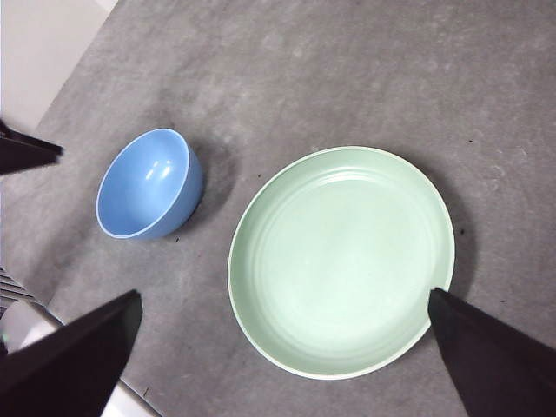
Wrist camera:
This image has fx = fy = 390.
How far left/right must the TCP travel to sit in line with the wide mint-green plate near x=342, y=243 (mm)? Just the number. Use signs: + is right.
51

How far does the hand need to go straight ahead to be even with the blue bowl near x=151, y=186 (mm)? Just the number.
371

Along the line the hand is pointing, how far ahead of the fingertips does the wide mint-green plate lie (mm)? Just the number.
210

